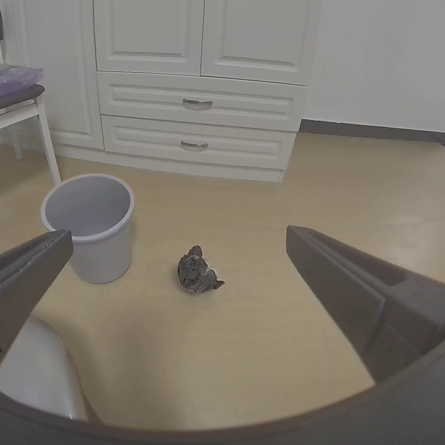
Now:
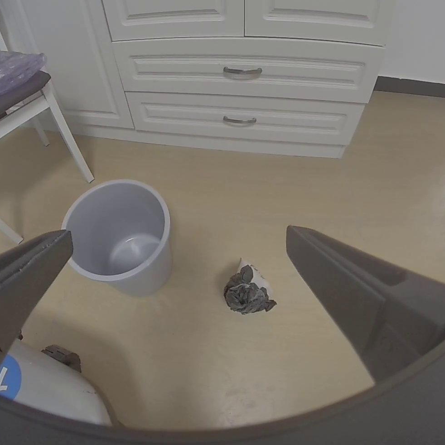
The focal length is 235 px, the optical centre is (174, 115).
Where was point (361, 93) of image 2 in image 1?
[291, 123]
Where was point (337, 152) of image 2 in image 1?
[277, 176]
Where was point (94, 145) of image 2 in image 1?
[65, 162]
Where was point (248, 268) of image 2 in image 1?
[197, 248]
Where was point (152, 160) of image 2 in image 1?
[117, 178]
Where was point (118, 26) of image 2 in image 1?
[104, 59]
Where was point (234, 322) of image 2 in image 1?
[187, 307]
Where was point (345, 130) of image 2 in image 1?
[282, 156]
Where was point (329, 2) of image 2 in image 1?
[263, 52]
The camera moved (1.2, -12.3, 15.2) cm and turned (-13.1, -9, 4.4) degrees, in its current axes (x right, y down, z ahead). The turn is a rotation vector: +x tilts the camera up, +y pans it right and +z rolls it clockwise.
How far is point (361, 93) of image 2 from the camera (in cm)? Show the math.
Same point in image 1: (291, 123)
Lens distortion: too large to triangulate
Depth by eye ≈ 57.6 cm
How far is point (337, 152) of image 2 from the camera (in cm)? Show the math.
Same point in image 1: (277, 176)
Lens distortion: too large to triangulate
Depth by eye ≈ 73.7 cm
